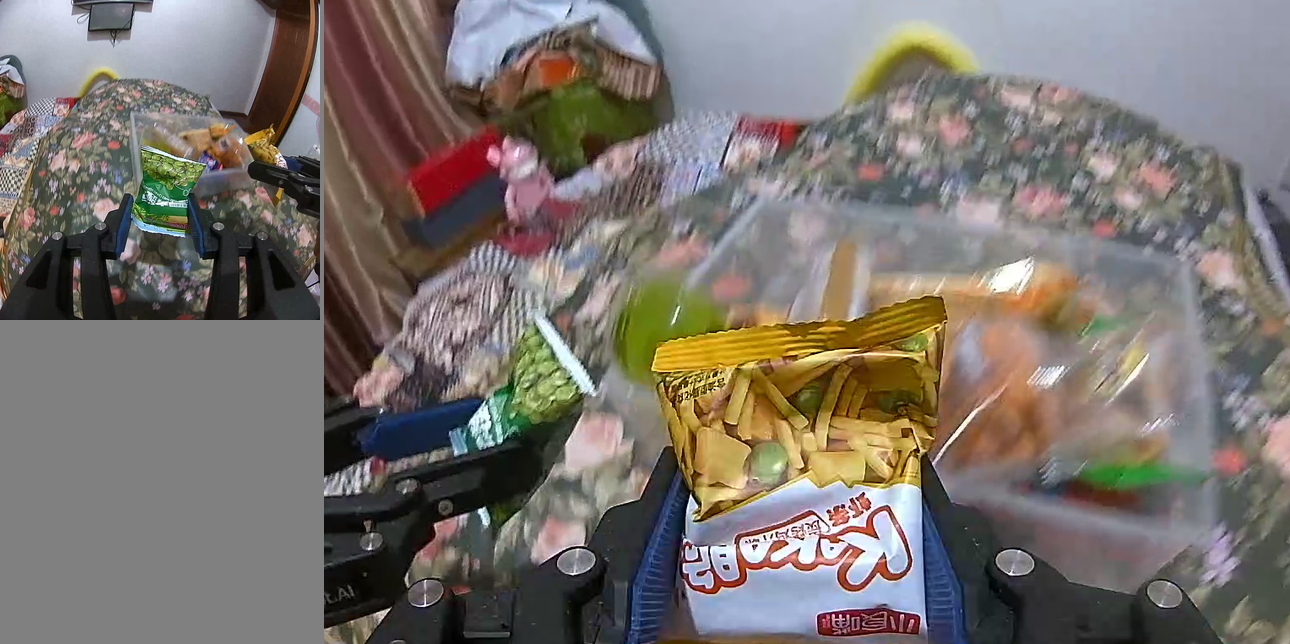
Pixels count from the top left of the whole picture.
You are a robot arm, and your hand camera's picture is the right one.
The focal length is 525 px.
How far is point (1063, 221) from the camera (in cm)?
46.2
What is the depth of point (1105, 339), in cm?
18.4
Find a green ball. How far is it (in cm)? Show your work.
Location: (658, 327)
Endpoints: (615, 354), (700, 292)
Apparent span = sqrt((700 - 615)^2 + (354 - 292)^2) = 105 px
Physical span: about 4.6 cm
Depth = focal length * physical span / apparent span = 525 * 4.6 / 105 = 23.0 cm
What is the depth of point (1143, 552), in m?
0.141
